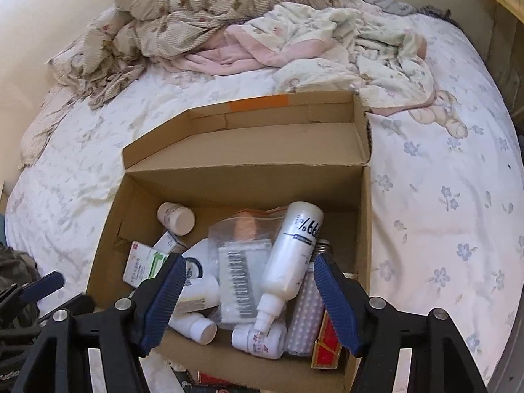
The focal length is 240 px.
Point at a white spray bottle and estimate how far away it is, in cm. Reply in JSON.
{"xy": [291, 257], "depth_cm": 20.7}
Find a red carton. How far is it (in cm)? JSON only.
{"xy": [327, 344], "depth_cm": 16.1}
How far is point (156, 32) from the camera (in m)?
0.574
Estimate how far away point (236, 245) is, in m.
0.247
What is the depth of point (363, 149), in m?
0.195
